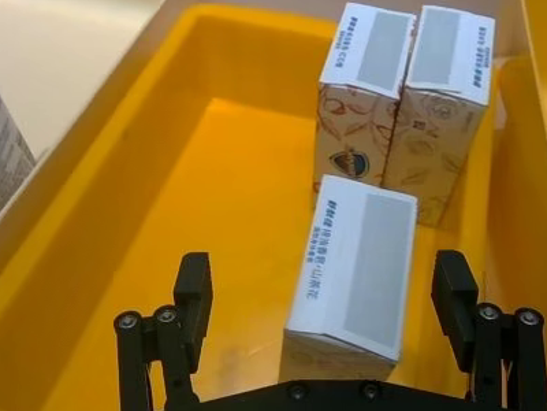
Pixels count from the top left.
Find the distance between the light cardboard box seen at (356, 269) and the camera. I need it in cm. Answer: 17.4 centimetres.
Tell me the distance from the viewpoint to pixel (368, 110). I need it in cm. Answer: 23.0 centimetres.
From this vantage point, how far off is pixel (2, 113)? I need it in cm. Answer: 24.1 centimetres.
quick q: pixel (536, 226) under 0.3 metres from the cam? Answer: Yep.
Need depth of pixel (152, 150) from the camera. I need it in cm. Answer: 29.1 centimetres.
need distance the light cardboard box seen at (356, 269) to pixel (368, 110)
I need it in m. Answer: 0.084 metres.
